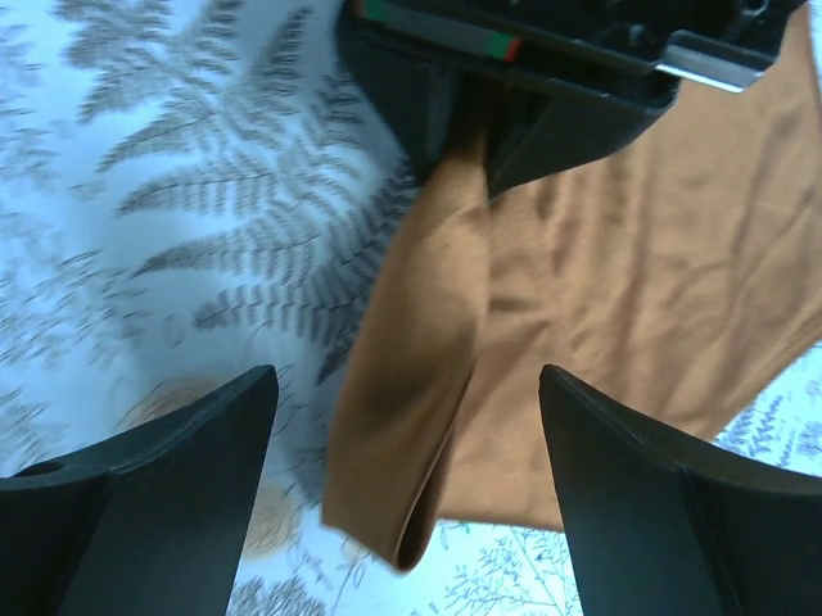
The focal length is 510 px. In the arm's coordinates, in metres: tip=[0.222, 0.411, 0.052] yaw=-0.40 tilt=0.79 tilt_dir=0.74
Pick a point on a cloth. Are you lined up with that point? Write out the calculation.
Cloth: at (655, 270)
Going straight down, the gripper lands at: (402, 375)
Offset right in the image ≈ 0.134 m
Offset up in the image ≈ 0.025 m
Image right, in the arm's axes = (cos(yaw), sin(yaw)) = (cos(-0.40), sin(-0.40)) = (0.921, -0.389)
Image up, in the arm's axes = (-sin(yaw), cos(yaw)) = (0.389, 0.921)
Move = offset right × image right + offset up × image up = 0.134 × (0.921, -0.389) + 0.025 × (0.389, 0.921) = (0.133, -0.029) m
Goal = tip + move = (0.222, 0.411) + (0.133, -0.029) = (0.355, 0.382) m
Length of the move = √(0.133² + (-0.029)²) = 0.136 m
Lined up (within 0.02 m)? 0.136 ≥ 0.02, so no
